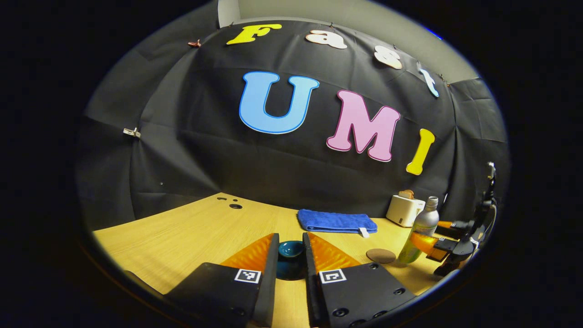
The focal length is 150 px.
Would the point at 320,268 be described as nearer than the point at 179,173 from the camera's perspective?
Yes

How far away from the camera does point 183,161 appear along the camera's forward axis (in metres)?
0.535

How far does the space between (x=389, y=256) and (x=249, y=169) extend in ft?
2.036

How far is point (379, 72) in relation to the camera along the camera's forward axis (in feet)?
1.756

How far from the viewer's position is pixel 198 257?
0.583 ft

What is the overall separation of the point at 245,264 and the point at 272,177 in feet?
1.761

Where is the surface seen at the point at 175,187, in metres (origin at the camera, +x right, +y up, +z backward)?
(-0.546, -0.100, -0.524)

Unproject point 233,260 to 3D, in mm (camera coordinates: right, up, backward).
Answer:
(-42, -75, -80)

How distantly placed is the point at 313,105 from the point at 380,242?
0.644m

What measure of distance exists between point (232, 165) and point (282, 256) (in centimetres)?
55.8

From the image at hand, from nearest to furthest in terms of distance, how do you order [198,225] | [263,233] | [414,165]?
[198,225]
[263,233]
[414,165]

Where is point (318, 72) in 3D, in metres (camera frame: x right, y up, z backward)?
(0.128, 0.515, -0.530)

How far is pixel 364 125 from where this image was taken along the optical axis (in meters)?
0.560

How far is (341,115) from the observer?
55.9 centimetres

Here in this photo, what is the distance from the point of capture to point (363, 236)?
15.78 inches

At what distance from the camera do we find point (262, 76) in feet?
1.705

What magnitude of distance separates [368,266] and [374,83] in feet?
2.765

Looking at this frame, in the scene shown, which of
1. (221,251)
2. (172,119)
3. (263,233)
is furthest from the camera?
(172,119)

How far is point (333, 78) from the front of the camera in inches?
21.11

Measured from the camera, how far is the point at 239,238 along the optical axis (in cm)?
30.2

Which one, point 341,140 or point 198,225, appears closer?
point 198,225

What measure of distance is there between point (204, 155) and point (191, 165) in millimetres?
91

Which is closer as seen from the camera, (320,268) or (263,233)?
(320,268)
